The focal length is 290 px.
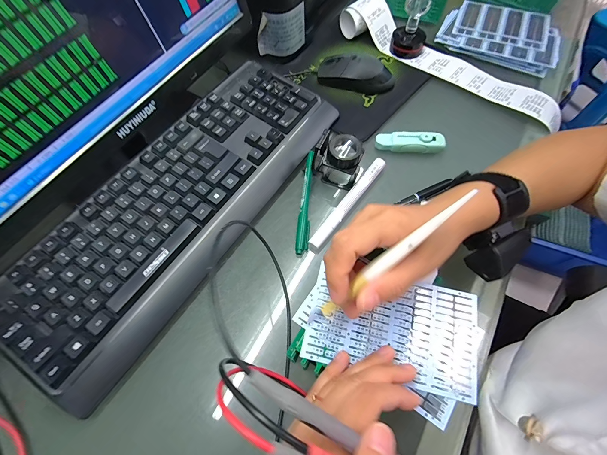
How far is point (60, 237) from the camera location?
29.8 cm

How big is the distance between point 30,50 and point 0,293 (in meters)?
0.224

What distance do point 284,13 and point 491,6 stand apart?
366 mm

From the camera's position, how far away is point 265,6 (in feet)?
1.317

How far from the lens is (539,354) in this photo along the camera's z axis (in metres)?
0.248

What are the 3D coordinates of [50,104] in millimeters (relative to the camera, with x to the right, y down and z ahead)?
(-229, -111, 260)

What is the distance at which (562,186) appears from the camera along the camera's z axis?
0.296 meters

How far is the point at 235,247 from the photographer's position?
331 mm

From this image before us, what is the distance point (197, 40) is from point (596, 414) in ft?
1.664

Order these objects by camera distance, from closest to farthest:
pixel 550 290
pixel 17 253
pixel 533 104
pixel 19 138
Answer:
1. pixel 19 138
2. pixel 17 253
3. pixel 533 104
4. pixel 550 290

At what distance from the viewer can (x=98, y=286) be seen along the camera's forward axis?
0.282m

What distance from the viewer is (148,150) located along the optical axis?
34.7 centimetres

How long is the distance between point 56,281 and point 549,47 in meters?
0.715

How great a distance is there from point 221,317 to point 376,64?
0.408 meters

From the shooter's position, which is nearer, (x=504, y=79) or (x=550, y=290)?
(x=504, y=79)

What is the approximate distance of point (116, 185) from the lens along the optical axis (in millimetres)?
325

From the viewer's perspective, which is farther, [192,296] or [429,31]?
[429,31]

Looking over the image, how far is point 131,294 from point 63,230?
0.106 meters

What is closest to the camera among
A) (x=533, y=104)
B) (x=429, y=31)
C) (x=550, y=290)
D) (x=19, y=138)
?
(x=19, y=138)

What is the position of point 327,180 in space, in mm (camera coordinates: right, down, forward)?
(31, -60, 367)

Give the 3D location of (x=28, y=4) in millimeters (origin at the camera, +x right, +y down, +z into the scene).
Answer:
(-216, -175, 226)

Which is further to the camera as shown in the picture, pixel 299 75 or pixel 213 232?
pixel 299 75

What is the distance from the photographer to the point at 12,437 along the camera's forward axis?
0.824ft
